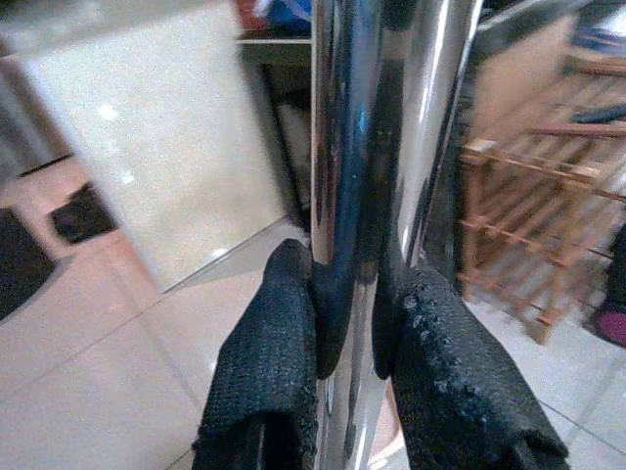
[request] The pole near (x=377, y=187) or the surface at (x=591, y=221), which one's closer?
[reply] The pole near (x=377, y=187) is closer.
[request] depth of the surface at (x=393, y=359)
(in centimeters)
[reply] Looks like 8.4 centimeters.
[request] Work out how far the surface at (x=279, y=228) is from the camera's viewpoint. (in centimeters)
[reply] It's roughly 147.3 centimeters from the lens.
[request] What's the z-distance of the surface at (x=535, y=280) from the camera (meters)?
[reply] The surface at (x=535, y=280) sits about 1.003 meters away.
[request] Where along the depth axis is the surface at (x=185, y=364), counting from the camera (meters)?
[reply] Somewhere near 1.054 meters.
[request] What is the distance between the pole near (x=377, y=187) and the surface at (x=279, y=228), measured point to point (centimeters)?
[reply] 141.5 centimeters
